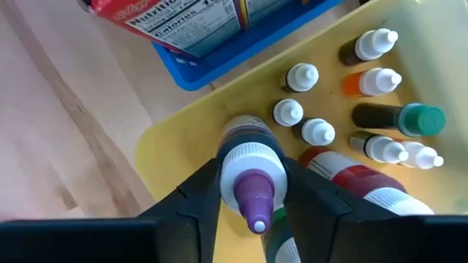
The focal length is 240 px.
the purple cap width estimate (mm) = 12
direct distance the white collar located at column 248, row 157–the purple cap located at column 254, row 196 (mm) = 16
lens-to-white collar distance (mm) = 87
